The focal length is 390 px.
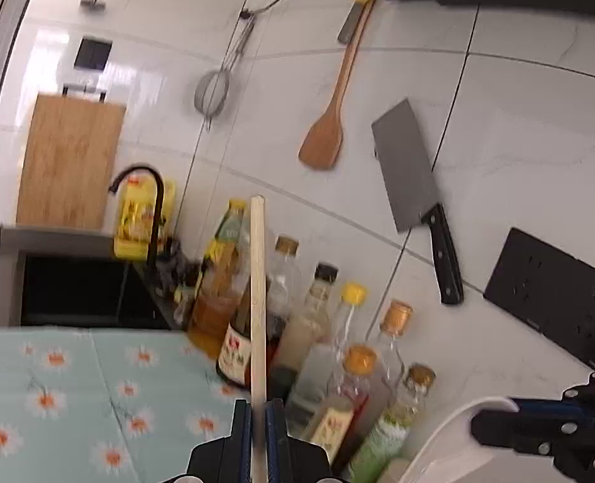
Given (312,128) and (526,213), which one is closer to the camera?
(526,213)

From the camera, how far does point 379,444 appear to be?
42.1cm

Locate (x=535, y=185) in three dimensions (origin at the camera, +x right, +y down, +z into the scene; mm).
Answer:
(270, -75, 384)

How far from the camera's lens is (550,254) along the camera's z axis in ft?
1.170

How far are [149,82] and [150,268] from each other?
0.526 m

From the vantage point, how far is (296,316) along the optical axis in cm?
56.9

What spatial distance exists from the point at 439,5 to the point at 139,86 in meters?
0.795

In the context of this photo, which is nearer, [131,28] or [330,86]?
[330,86]

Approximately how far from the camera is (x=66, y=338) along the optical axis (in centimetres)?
57.2

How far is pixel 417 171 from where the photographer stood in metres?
0.500

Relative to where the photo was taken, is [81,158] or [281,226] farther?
[81,158]

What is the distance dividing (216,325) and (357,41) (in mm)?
575

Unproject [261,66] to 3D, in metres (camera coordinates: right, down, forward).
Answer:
(-0.077, -0.434, 0.892)

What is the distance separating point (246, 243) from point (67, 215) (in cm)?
60.3

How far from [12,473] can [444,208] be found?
606 mm

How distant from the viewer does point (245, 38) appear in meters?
0.979

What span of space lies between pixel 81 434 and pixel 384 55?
0.714m

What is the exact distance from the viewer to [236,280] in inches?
27.14

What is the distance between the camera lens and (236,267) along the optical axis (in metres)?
0.685

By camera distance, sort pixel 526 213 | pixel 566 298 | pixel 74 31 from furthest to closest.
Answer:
pixel 74 31 → pixel 526 213 → pixel 566 298

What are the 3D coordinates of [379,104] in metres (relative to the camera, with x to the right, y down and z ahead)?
(0.132, -0.221, 0.587)

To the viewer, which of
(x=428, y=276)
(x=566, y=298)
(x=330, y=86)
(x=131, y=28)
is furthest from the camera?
(x=131, y=28)

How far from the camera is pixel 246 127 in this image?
0.905m
